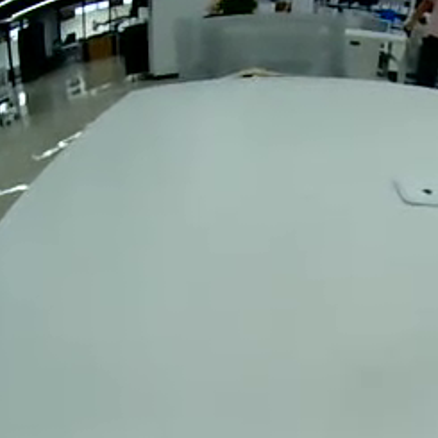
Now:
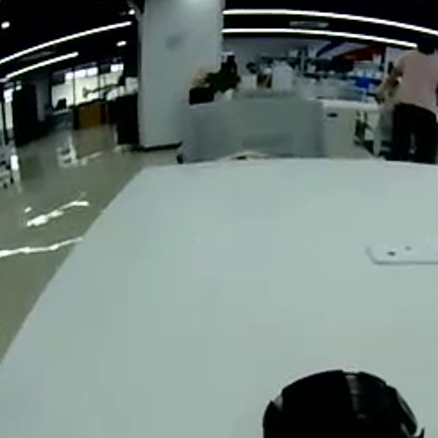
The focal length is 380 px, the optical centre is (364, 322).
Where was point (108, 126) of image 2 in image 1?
[118, 57]
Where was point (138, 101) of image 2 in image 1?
[149, 30]
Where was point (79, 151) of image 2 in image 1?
[89, 82]
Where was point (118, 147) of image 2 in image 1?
[129, 77]
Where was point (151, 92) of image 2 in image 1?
[162, 20]
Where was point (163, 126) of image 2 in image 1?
[176, 54]
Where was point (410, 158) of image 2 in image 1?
out of view
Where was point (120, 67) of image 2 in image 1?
out of view
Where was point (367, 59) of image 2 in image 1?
out of view
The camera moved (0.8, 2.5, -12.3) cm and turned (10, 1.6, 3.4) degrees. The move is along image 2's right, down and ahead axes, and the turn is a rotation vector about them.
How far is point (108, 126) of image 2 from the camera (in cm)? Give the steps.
Same point in image 1: (118, 57)
Lens distortion: too large to triangulate
Depth by eye ≈ 425.3 cm
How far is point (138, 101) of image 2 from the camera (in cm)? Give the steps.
Same point in image 1: (149, 30)
Lens distortion: too large to triangulate
Depth by eye ≈ 394.5 cm
